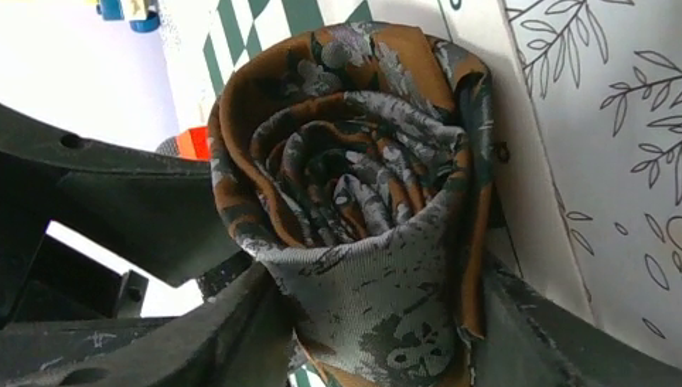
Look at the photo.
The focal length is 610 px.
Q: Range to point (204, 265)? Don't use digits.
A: Twenty-three centimetres
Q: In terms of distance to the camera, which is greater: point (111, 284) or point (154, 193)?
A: Point (111, 284)
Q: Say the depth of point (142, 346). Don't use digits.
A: Nine centimetres
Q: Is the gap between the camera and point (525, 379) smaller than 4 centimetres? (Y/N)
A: N
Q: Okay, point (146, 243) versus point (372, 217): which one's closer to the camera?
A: Point (372, 217)
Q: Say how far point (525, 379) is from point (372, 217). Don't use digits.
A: Six centimetres
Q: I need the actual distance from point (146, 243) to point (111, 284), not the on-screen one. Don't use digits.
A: Three centimetres
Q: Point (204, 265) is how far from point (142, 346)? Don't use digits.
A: Fourteen centimetres
